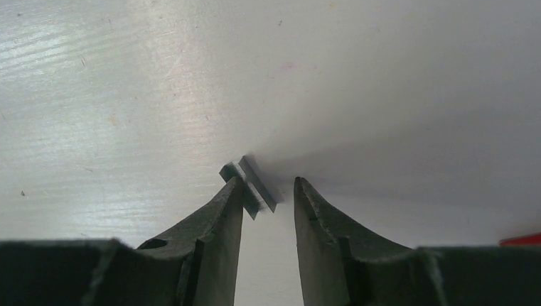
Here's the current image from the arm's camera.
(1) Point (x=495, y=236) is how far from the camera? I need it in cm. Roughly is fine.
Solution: 14 centimeters
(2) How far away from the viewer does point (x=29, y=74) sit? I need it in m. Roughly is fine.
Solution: 0.16 meters
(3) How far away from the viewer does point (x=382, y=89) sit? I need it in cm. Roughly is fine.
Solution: 12 centimeters
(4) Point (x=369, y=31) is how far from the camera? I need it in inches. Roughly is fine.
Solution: 4 inches
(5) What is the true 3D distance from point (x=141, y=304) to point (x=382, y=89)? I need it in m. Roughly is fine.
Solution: 0.11 meters
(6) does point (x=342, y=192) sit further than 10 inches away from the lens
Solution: no
